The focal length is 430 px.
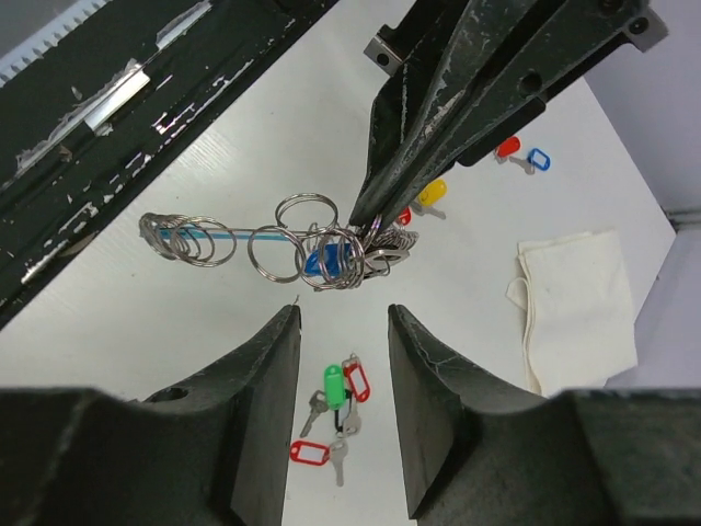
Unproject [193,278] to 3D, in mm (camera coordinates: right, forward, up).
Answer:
(-150, 409, -14)

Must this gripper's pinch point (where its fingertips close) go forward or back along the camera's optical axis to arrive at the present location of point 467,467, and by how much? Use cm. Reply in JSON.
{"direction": "back", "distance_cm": 9.2}

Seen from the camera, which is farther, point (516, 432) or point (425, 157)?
point (425, 157)

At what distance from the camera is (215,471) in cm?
5.9

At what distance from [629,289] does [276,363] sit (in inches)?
30.66

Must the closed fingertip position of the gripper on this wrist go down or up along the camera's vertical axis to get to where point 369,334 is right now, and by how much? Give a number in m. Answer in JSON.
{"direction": "down", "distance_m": 0.065}

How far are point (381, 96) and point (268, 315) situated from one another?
0.29 meters

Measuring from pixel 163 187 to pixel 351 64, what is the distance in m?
0.25

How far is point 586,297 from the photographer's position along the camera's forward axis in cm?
65.8

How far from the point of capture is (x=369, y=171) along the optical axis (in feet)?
0.60

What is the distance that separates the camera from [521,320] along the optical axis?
0.61 m

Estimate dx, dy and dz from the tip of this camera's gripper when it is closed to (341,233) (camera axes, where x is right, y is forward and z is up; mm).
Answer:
(-2, 12, 28)

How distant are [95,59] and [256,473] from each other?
414 millimetres

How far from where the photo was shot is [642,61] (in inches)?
26.08

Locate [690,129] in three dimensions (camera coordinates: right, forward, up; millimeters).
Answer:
(563, 701, 223)

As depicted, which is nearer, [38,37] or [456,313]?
[38,37]

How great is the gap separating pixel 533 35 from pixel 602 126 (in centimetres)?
66.8

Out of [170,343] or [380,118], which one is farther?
[170,343]

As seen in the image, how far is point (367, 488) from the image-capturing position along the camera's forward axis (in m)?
0.50

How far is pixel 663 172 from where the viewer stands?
2.585 ft

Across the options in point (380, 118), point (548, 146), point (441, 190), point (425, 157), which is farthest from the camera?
point (548, 146)

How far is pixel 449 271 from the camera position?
0.55 meters

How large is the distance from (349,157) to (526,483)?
0.46m

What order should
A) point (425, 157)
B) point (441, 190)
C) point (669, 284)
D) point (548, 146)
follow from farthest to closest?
point (669, 284) → point (548, 146) → point (441, 190) → point (425, 157)

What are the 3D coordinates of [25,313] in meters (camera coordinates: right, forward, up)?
(-0.268, 0.349, -0.041)

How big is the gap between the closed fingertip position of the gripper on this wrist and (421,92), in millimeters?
97

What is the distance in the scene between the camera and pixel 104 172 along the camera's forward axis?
0.37m
